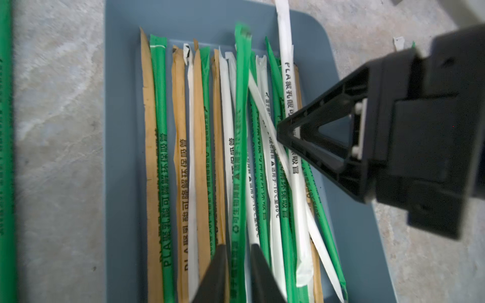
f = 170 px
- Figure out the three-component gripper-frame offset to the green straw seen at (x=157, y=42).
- left by 2.8 inches; up by 4.0 inches; forward by 4.3 inches
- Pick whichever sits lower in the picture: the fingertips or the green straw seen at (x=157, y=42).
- the fingertips
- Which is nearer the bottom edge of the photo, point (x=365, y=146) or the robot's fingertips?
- the robot's fingertips
